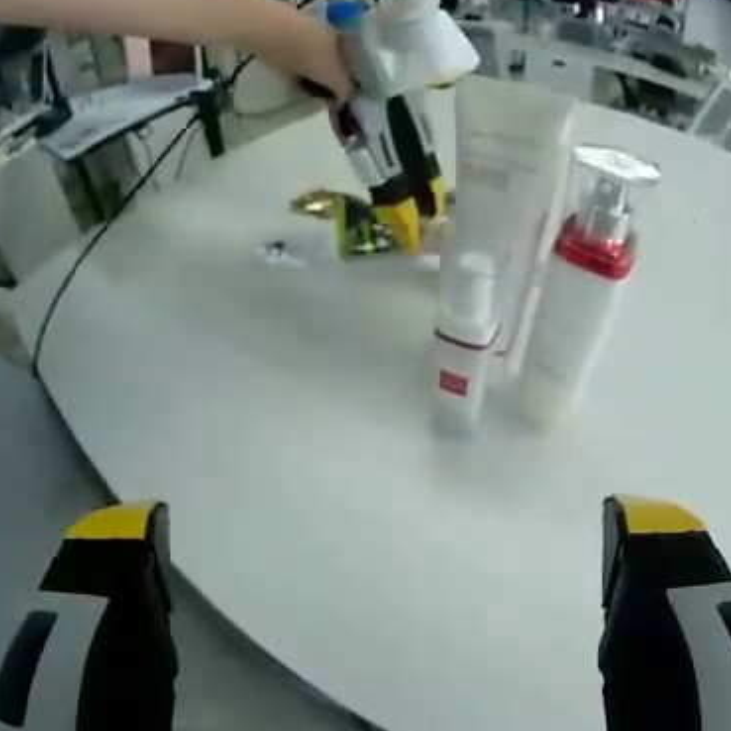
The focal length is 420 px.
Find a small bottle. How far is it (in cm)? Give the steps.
Location: (464, 317)
Edge pixels: (437, 338), (492, 348)
Size in pixels = √((492 - 437)² + (348 - 338)²) = 56 px
Actual size ≈ 2.6 cm
Depth = focal length · actual size / size in pixels = 420 · 2.6 / 56 = 19.5 cm
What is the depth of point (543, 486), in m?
0.217
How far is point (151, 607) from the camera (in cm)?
6.3
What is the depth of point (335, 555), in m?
0.195
